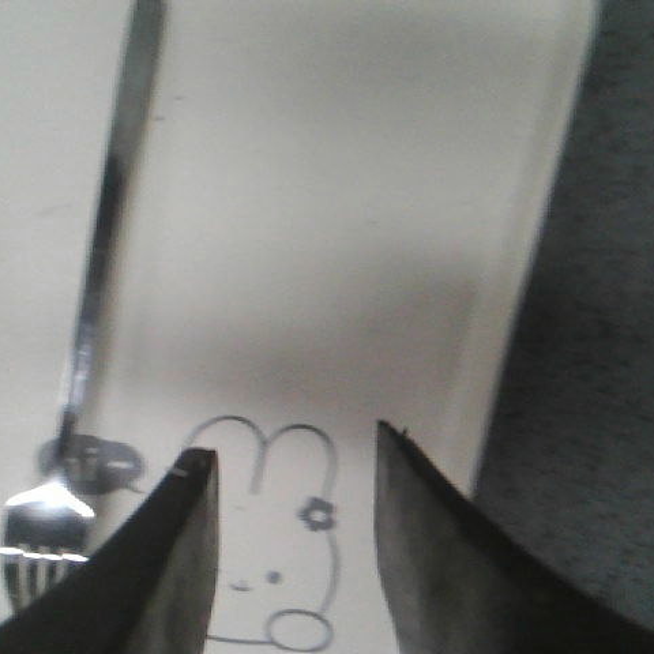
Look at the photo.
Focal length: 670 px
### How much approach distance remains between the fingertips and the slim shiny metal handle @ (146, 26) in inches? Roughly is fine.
4 inches.

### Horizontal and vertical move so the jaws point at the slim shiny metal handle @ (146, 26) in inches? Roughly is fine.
2 inches left / 3 inches up.

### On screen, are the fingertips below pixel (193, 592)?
No.

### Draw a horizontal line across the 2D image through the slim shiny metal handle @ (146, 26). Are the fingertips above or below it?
Below.

